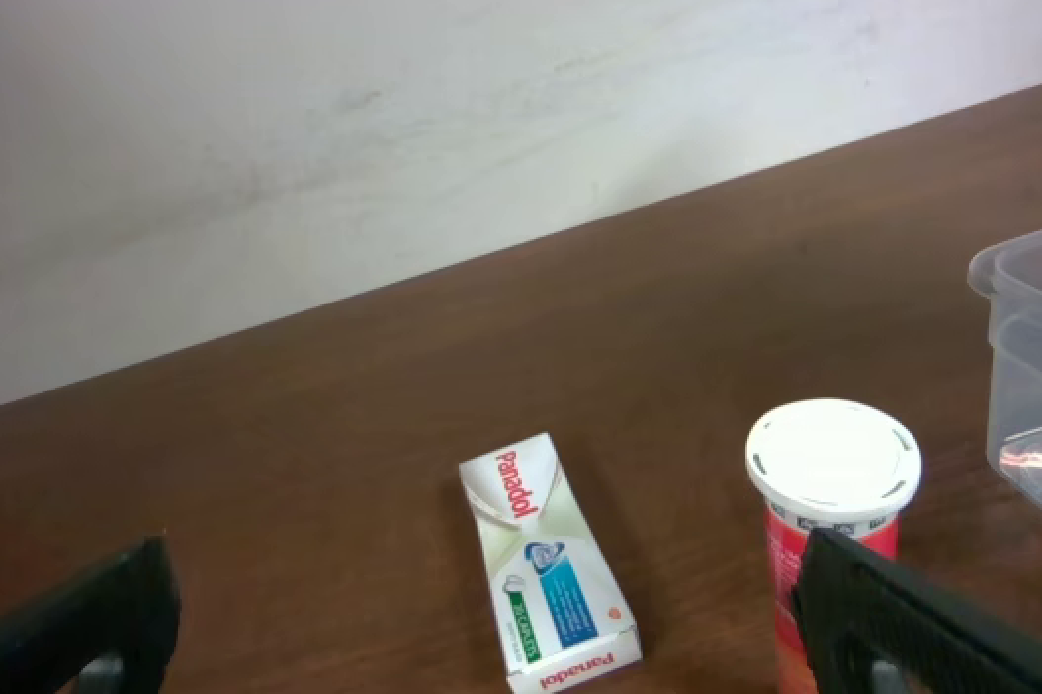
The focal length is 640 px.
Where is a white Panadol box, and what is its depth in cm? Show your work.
Position in the image: (562, 613)
Edge pixels: (490, 584), (596, 546)
Span in the image = sqrt((596 - 490)^2 + (584 - 546)^2) = 113 px
True span: about 4.7 cm
Depth = focal length * true span / span in the image = 640 * 4.7 / 113 = 26.6 cm
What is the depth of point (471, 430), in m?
0.41
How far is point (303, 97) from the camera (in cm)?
54.5
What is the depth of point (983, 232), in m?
0.43
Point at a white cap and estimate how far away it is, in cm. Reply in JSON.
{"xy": [831, 449], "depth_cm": 14.4}
